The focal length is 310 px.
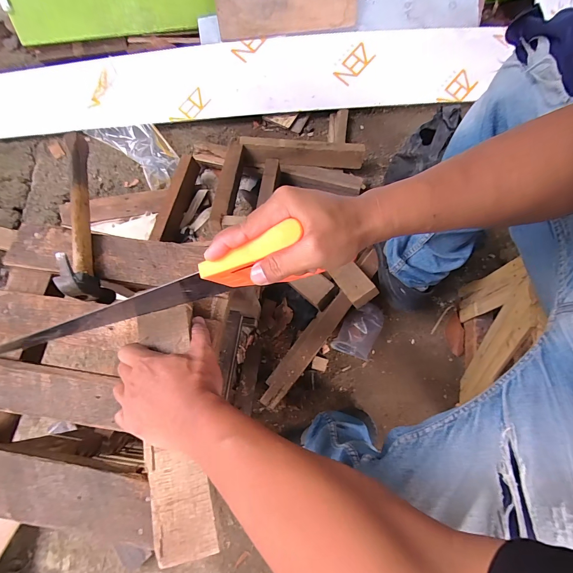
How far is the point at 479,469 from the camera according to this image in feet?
0.89

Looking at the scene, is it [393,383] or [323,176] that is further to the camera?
[323,176]

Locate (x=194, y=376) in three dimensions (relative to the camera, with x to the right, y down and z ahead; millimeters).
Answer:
(-92, 90, 303)

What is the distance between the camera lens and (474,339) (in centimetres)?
68.7

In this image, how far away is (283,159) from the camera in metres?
0.82

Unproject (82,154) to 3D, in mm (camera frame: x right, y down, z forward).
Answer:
(-287, -186, 430)

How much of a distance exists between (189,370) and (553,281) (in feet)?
1.51

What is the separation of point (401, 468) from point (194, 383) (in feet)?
0.70

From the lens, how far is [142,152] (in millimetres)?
893

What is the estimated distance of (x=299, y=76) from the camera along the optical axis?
3.042ft

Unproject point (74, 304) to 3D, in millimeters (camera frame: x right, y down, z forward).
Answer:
(-272, 24, 391)

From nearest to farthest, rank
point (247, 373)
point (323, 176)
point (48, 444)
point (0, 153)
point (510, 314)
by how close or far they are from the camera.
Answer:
point (48, 444) → point (510, 314) → point (247, 373) → point (323, 176) → point (0, 153)

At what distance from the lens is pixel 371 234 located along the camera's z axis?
9.93 inches

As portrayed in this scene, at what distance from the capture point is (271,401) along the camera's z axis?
2.107ft

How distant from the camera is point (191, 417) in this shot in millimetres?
274

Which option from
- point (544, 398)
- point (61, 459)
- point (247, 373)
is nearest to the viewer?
point (544, 398)

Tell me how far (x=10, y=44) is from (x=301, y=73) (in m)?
0.95

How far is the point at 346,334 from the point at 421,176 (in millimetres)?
539

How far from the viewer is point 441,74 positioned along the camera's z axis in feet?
3.15

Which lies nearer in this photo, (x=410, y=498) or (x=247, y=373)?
(x=410, y=498)

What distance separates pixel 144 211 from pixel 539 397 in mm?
914

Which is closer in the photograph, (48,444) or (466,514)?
(466,514)

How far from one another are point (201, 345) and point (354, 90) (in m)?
0.94
